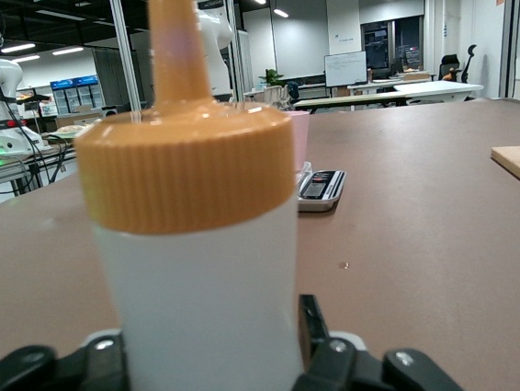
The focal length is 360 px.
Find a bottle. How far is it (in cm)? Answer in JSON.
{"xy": [186, 178], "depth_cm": 7.4}
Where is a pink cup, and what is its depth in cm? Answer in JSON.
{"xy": [303, 121], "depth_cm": 50.4}
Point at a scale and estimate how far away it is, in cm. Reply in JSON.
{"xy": [320, 188], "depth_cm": 49.1}
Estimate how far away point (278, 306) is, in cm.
9.8
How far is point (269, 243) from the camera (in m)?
0.089
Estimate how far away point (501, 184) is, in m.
0.481
